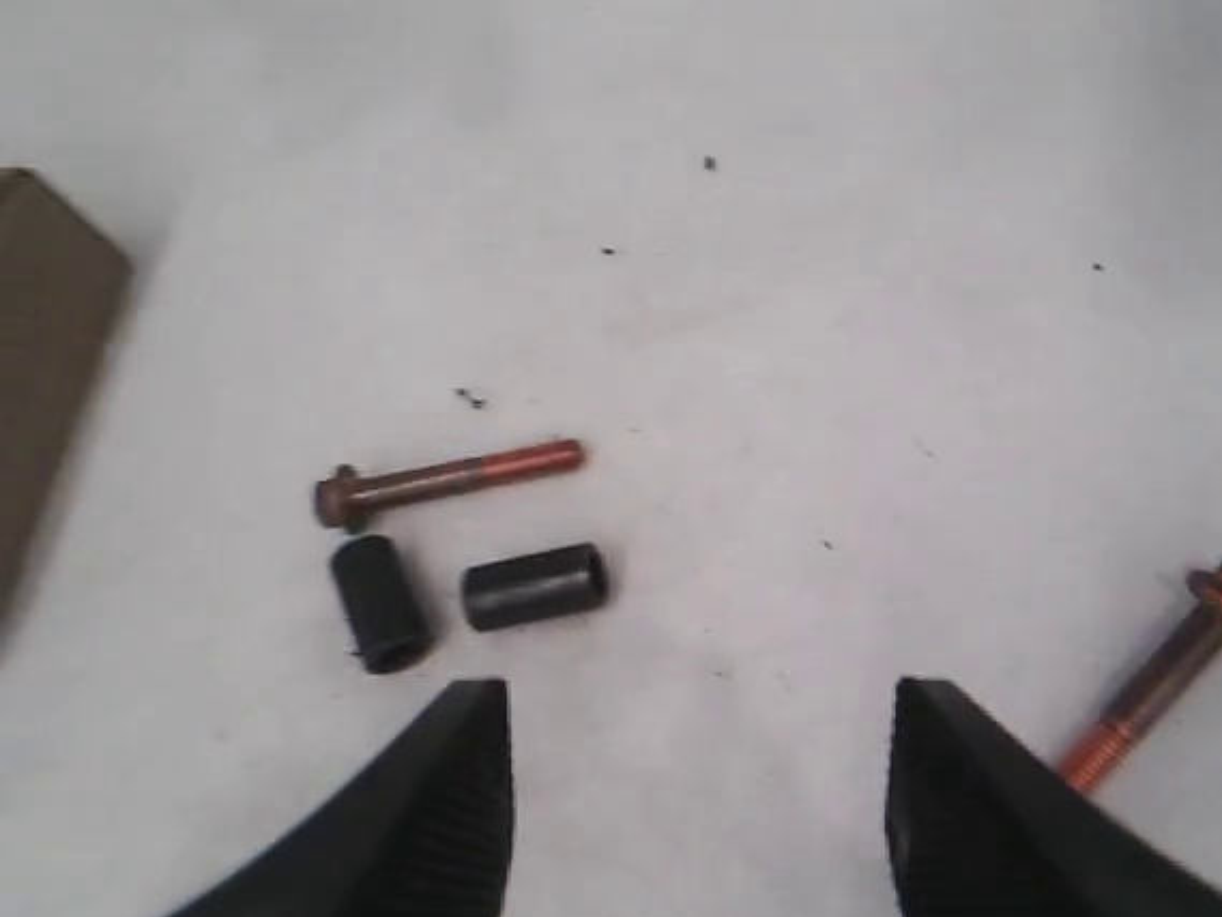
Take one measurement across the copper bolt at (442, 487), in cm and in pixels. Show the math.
Actual size ≈ 6.3 cm
Endpoints: (314, 503), (544, 476)
Apparent size = √((544 - 314)² + (503 - 476)²) = 232 px
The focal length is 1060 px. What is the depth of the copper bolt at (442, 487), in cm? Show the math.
Depth = focal length · actual size / apparent size = 1060 · 6.3 / 232 = 28.8 cm
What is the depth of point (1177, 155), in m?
0.300
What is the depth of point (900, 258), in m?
0.303
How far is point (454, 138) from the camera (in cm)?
36.3
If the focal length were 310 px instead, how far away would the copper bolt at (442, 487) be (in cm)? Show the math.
Depth = focal length · actual size / apparent size = 310 · 6.3 / 232 = 8.4 cm
